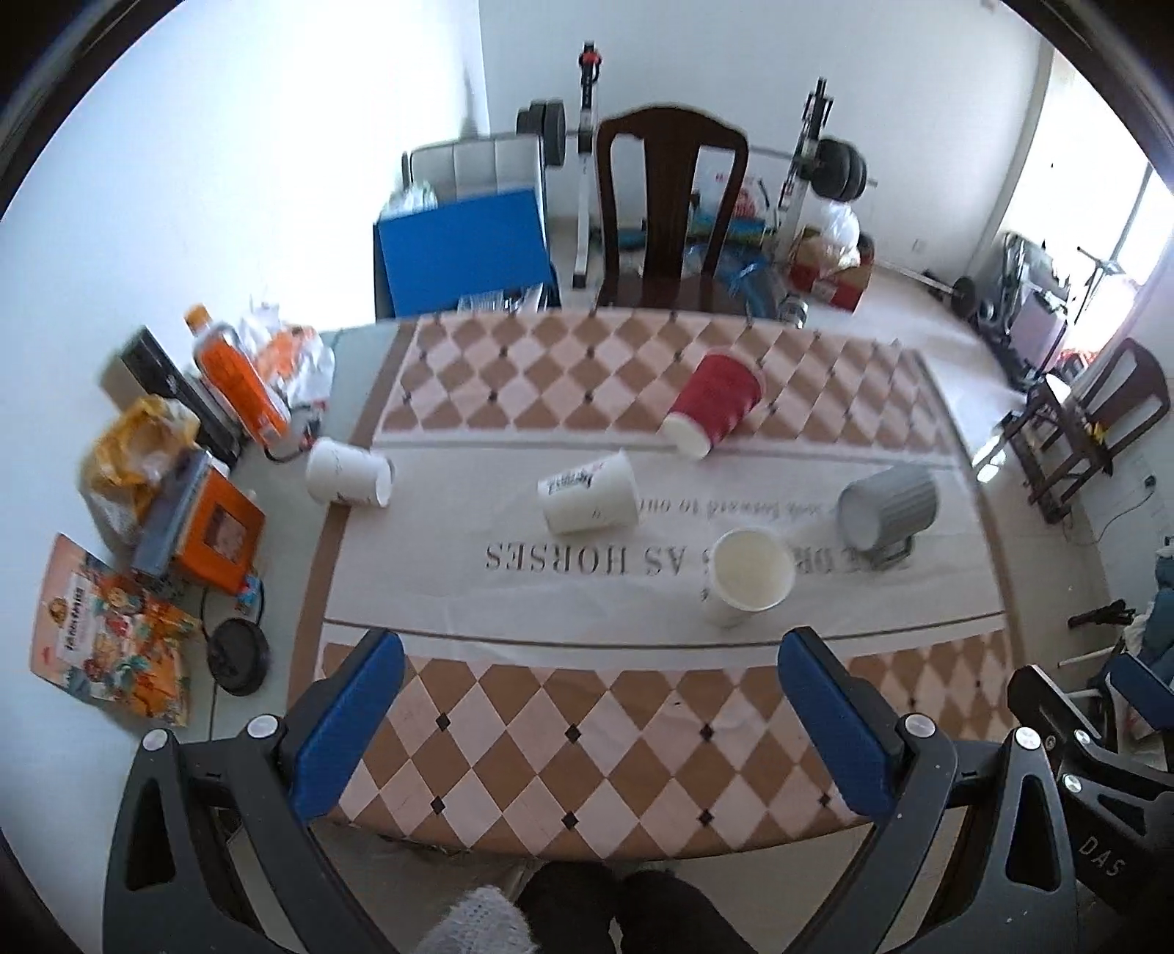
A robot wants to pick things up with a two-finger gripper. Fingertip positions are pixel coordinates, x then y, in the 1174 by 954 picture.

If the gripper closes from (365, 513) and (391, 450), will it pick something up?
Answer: Yes

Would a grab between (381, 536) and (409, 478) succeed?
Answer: No

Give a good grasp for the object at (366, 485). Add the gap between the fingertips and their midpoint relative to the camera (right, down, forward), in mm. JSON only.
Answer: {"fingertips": [[340, 510], [364, 443]], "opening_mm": 90, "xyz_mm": [-272, -24, 461]}

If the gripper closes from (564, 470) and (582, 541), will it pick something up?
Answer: Yes

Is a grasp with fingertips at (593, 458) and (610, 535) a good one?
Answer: Yes

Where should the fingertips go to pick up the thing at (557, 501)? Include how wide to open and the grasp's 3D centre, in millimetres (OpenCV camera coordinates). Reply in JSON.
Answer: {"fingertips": [[590, 459], [608, 534]], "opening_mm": 88, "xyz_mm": [8, -2, 447]}

